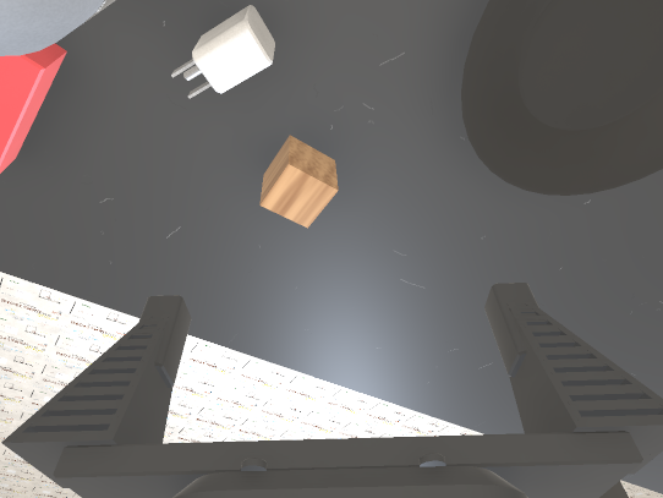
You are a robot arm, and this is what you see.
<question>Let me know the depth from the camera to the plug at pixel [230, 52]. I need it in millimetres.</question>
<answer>It's roughly 196 millimeters from the lens.</answer>
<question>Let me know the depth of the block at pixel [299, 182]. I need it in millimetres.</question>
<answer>It's roughly 247 millimeters from the lens.</answer>
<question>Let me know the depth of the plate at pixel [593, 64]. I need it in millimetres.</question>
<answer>It's roughly 239 millimeters from the lens.</answer>
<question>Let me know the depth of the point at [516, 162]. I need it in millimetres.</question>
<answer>It's roughly 266 millimeters from the lens.</answer>
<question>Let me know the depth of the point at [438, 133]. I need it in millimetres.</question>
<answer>It's roughly 268 millimeters from the lens.</answer>
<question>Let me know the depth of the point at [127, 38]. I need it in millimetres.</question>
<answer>It's roughly 220 millimeters from the lens.</answer>
